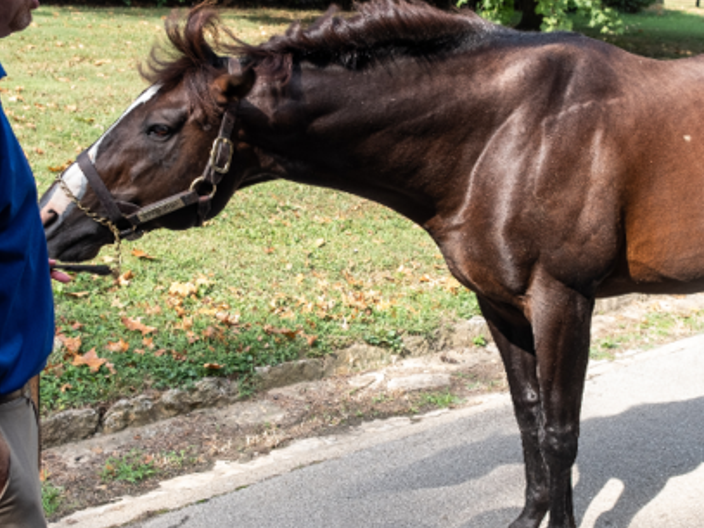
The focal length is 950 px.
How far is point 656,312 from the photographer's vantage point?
6898 millimetres

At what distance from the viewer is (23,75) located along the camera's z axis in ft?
37.7

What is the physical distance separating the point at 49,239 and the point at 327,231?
4.96m

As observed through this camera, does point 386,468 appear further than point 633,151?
Yes

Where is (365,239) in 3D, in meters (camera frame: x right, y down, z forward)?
(0.12, -0.20, 7.87)

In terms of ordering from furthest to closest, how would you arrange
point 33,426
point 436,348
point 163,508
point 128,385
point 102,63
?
point 102,63 → point 436,348 → point 128,385 → point 163,508 → point 33,426

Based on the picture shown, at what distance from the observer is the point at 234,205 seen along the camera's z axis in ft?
27.0

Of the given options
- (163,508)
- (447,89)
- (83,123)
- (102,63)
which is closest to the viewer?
(447,89)

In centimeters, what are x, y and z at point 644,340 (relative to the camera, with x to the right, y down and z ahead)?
(199, 52, 636)

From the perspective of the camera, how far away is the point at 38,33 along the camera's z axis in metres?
14.2

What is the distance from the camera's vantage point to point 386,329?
5840 mm

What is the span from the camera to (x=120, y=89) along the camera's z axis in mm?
11385

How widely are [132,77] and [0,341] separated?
10.8 metres

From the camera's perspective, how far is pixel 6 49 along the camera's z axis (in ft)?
42.1

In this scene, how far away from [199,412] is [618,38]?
15641 mm

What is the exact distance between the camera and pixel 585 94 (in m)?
3.35

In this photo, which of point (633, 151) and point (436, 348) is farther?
point (436, 348)

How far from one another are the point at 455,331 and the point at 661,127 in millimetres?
2846

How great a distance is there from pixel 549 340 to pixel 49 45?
464 inches

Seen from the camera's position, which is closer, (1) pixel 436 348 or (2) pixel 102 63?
(1) pixel 436 348

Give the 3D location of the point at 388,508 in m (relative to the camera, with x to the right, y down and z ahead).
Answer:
(0.15, 1.03, 3.99)

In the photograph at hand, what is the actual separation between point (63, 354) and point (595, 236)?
2998mm

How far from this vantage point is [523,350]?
3707 millimetres
